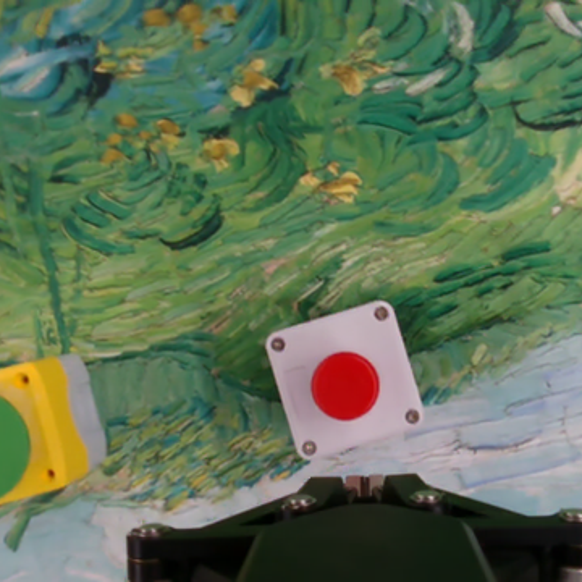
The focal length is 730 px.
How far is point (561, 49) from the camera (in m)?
0.463
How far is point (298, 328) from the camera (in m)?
0.395
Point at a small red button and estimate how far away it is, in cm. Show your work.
Position in the image: (346, 380)
Endpoints: (312, 386), (379, 386)
Apparent size = 379 - 312 = 67 px
Real size ≈ 3.4 cm
Distance from the camera = focal length × real size / apparent size = 730 × 3.4 / 67 = 37.0 cm
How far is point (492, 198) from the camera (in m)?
0.463
